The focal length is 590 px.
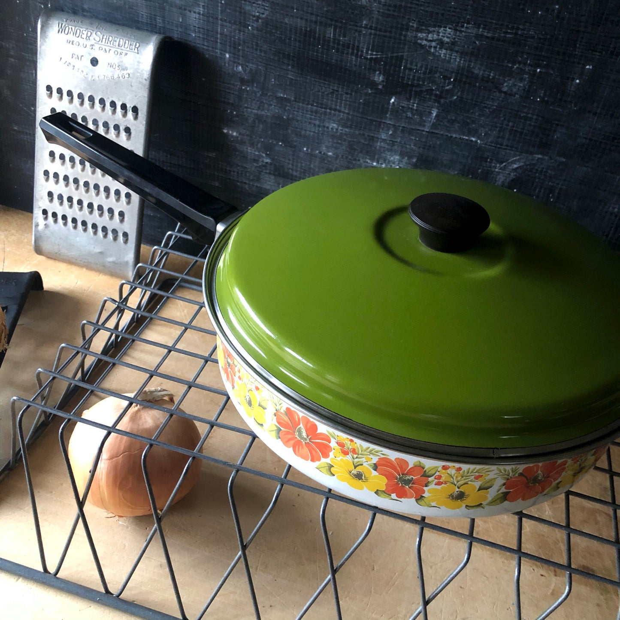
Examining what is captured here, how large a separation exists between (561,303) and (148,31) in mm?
658

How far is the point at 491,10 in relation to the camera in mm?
662

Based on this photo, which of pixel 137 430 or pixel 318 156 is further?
pixel 318 156

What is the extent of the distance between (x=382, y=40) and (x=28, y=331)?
0.62 metres

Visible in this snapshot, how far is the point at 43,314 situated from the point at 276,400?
1.93 feet

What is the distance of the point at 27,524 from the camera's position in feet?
2.13

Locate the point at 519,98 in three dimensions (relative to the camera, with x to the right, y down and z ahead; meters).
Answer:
(0.25, -0.25, 0.70)

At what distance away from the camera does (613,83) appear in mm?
664

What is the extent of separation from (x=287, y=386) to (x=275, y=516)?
1.06 ft

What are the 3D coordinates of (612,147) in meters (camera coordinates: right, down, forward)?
(0.36, -0.19, 0.70)

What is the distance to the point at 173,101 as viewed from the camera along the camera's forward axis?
85 cm

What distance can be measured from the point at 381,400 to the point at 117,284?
0.67 metres

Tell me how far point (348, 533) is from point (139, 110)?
621 millimetres

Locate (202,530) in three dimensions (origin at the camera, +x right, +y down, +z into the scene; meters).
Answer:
(-0.12, 0.24, 0.66)

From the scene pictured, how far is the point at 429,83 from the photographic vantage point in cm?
73

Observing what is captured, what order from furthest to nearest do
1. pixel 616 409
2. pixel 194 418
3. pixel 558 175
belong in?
pixel 558 175, pixel 194 418, pixel 616 409

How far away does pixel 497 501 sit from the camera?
0.43 metres

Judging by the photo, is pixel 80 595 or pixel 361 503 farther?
pixel 80 595

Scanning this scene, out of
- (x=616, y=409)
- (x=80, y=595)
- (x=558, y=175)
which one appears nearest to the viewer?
(x=616, y=409)

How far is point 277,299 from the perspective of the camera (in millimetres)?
435

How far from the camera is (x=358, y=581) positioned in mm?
631

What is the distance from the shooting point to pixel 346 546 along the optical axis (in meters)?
0.66
